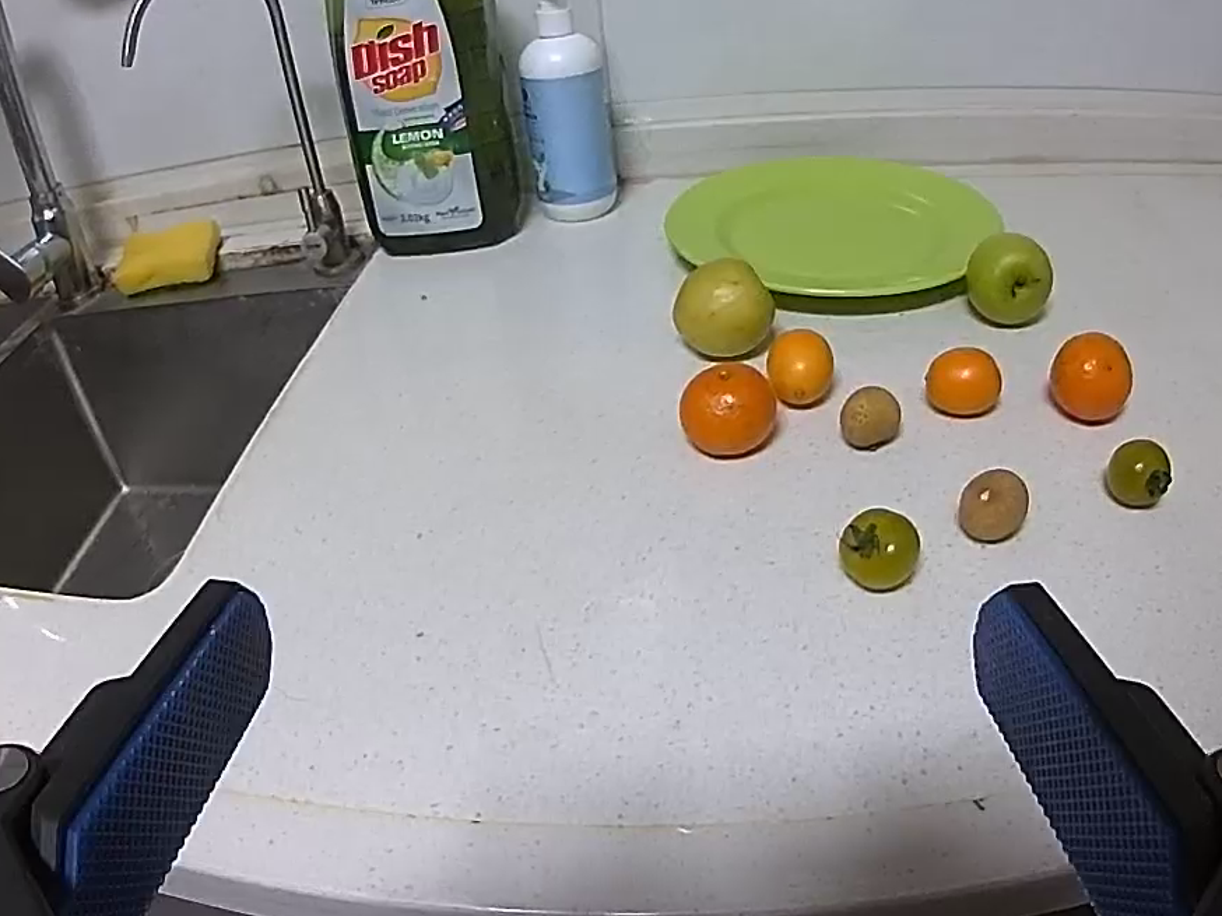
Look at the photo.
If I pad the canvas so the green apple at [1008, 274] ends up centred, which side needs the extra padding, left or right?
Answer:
right
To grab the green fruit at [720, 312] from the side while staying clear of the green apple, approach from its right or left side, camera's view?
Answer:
left
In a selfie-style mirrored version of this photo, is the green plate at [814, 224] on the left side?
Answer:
yes
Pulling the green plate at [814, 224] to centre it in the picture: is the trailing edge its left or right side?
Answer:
right
